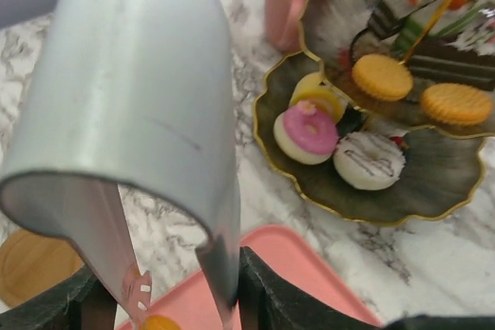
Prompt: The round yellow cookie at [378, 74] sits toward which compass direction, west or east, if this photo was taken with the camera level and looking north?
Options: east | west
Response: east

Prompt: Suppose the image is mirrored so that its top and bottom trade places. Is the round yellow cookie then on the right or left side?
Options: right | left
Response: right

